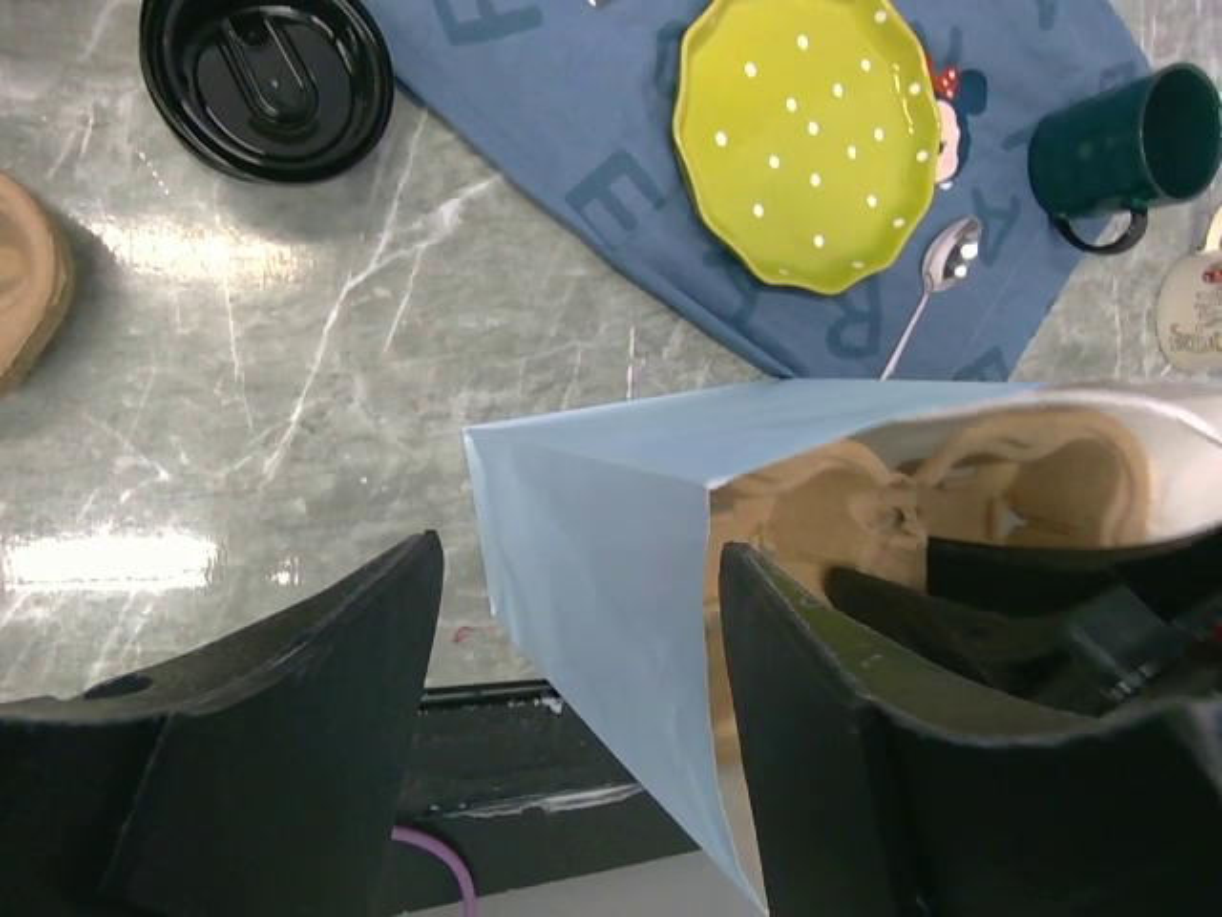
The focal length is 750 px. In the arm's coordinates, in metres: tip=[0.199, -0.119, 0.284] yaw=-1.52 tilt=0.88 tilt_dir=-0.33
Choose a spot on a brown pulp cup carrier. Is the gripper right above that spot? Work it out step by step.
Brown pulp cup carrier: at (35, 258)
Spot straight below the gripper: (386, 454)
Offset right in the picture ~ -0.137 m
Offset up in the picture ~ 0.081 m
Picture right, in the arm's axes = (cos(yaw), sin(yaw)) = (cos(-1.52), sin(-1.52)) = (0.051, -0.999)
Picture up, in the arm's axes = (-sin(yaw), cos(yaw)) = (0.999, 0.051)
Move = offset right * picture right + offset up * picture up = -0.137 * (0.051, -0.999) + 0.081 * (0.999, 0.051) = (0.074, 0.141) m
Goal = tip + move = (0.199, -0.119) + (0.074, 0.141) = (0.273, 0.022) m
Length of the move = sqrt(0.074**2 + 0.141**2) = 0.159 m
Lined up (within 0.02 m)? 0.159 >= 0.02, so no
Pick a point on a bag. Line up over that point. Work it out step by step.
Bag: at (898, 449)
Spot straight below the gripper: (386, 454)
Offset right in the picture ~ 0.137 m
Offset up in the picture ~ 0.015 m
Picture right, in the arm's axes = (cos(yaw), sin(yaw)) = (cos(-1.52), sin(-1.52)) = (0.051, -0.999)
Picture up, in the arm's axes = (-sin(yaw), cos(yaw)) = (0.999, 0.051)
Move = offset right * picture right + offset up * picture up = 0.137 * (0.051, -0.999) + 0.015 * (0.999, 0.051) = (0.022, -0.136) m
Goal = tip + move = (0.199, -0.119) + (0.022, -0.136) = (0.221, -0.255) m
Length of the move = sqrt(0.022**2 + (-0.136)**2) = 0.138 m
Already lined up (within 0.02 m)? 0.138 >= 0.02, so no
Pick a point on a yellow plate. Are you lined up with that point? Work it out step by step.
Yellow plate: at (808, 132)
Spot straight below the gripper: (386, 454)
Offset right in the picture ~ 0.254 m
Offset up in the picture ~ 0.199 m
Picture right, in the arm's axes = (cos(yaw), sin(yaw)) = (cos(-1.52), sin(-1.52)) = (0.051, -0.999)
Picture up, in the arm's axes = (-sin(yaw), cos(yaw)) = (0.999, 0.051)
Move = offset right * picture right + offset up * picture up = 0.254 * (0.051, -0.999) + 0.199 * (0.999, 0.051) = (0.212, -0.244) m
Goal = tip + move = (0.199, -0.119) + (0.212, -0.244) = (0.411, -0.363) m
Length of the move = sqrt(0.212**2 + (-0.244)**2) = 0.323 m
Lined up (within 0.02 m)? 0.323 >= 0.02, so no
